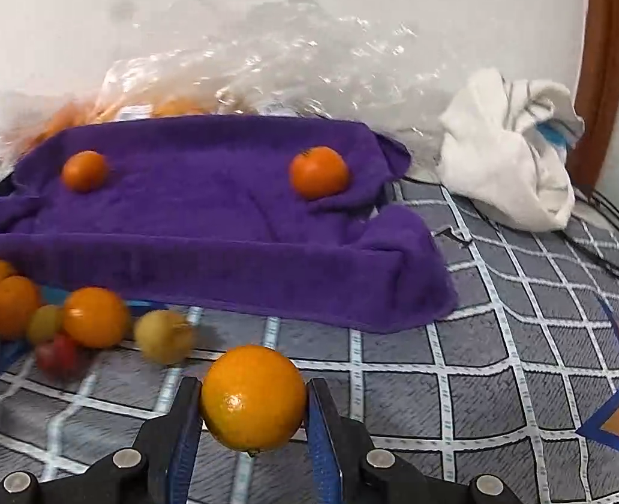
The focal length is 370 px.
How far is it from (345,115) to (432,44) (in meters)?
0.194

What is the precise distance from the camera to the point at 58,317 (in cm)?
15.8

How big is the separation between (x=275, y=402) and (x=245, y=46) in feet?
1.456

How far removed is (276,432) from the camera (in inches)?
3.77

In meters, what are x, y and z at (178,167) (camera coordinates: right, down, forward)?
(-0.118, -0.080, 0.319)

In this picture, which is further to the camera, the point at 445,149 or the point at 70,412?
the point at 445,149

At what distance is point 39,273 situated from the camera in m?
0.187

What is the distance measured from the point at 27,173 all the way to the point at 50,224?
9.1cm

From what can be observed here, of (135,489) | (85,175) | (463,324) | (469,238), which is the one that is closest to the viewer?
(135,489)

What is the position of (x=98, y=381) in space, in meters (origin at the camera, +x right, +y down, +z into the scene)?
(-0.102, 0.062, 0.150)

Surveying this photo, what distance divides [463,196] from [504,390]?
19.7 cm

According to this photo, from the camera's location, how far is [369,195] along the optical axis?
250 mm

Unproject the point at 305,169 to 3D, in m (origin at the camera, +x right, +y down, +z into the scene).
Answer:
(-0.002, -0.059, 0.262)

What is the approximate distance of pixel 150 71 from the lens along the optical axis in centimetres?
41.1

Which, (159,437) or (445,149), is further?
(445,149)

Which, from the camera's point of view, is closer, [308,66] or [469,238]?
[469,238]

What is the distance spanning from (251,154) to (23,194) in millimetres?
219

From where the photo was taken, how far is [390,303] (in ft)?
0.604

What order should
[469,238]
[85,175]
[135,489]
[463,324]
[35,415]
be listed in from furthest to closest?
[85,175]
[469,238]
[463,324]
[35,415]
[135,489]

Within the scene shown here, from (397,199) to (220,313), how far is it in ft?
0.583

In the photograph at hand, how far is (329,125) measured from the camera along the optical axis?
33.5cm

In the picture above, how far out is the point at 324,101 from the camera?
0.390 metres

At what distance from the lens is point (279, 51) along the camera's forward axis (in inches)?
15.94
